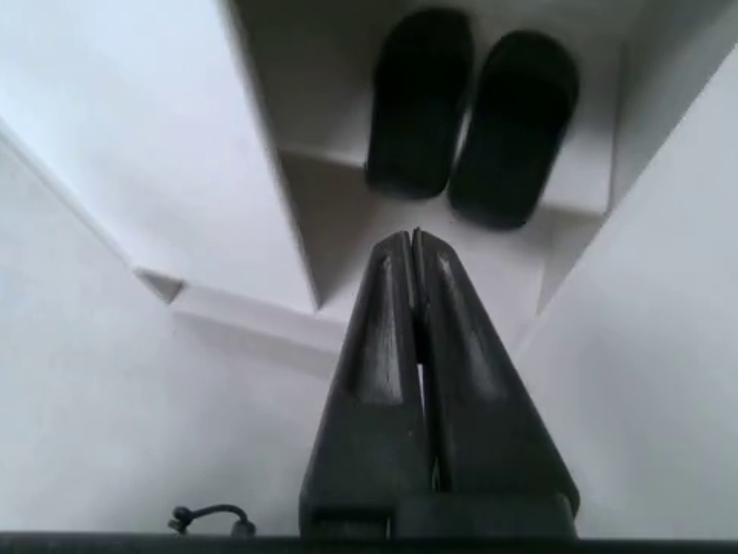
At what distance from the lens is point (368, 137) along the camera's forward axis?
1.649 feet

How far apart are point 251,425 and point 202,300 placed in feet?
0.748

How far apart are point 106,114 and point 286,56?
0.250m

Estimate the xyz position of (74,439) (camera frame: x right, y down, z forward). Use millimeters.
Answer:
(-460, 253, 784)

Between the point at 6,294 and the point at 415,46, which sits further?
the point at 6,294

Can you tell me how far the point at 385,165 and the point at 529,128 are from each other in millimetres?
135

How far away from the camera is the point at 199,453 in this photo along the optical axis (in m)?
0.765

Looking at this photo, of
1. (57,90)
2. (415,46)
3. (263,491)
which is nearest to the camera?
(57,90)

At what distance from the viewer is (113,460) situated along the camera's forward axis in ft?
2.519

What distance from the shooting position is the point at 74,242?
3.139 feet

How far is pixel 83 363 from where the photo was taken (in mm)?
838

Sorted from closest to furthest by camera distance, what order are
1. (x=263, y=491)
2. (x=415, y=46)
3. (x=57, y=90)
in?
(x=57, y=90) < (x=415, y=46) < (x=263, y=491)

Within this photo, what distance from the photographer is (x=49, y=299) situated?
90.3 cm

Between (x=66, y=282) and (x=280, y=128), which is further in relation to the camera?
(x=66, y=282)

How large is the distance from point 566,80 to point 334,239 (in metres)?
0.398

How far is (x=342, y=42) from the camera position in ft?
1.786

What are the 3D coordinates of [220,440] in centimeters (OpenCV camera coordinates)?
(-22.8, 25.0, 76.9)

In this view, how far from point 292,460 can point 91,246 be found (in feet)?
1.843

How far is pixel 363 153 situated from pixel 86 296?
0.661 metres

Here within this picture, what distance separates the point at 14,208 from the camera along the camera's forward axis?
100.6cm

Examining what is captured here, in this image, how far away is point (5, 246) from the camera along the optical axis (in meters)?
0.968

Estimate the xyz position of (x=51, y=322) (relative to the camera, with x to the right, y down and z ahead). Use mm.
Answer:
(-557, 79, 880)
